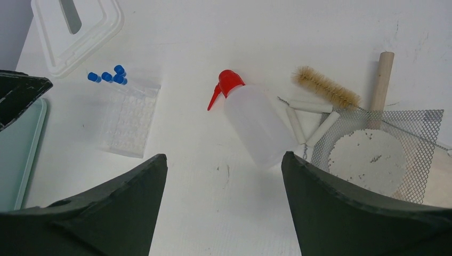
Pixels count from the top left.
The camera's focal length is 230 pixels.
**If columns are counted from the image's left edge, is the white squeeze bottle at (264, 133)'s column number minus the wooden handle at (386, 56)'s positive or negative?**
negative

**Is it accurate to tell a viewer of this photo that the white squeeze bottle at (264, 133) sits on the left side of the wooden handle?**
yes

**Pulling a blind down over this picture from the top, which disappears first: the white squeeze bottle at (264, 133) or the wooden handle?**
the wooden handle

